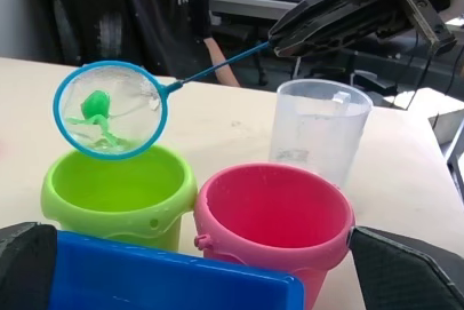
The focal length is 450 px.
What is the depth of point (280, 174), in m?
0.33
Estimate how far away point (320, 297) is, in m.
0.34
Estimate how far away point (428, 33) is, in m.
0.26
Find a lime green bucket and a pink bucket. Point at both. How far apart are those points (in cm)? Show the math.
Lime green bucket: pixel (140, 212), depth ~ 27.8 cm
Pink bucket: pixel (269, 216), depth ~ 33.9 cm
Difference in the image plane ~ 9.0 cm
Depth difference = 33.9 - 27.8 = 6.1 cm
Total distance = sqrt(difference in the image plane**2 + depth difference**2) = sqrt(9.0**2 + 6.1**2) = 10.9 cm
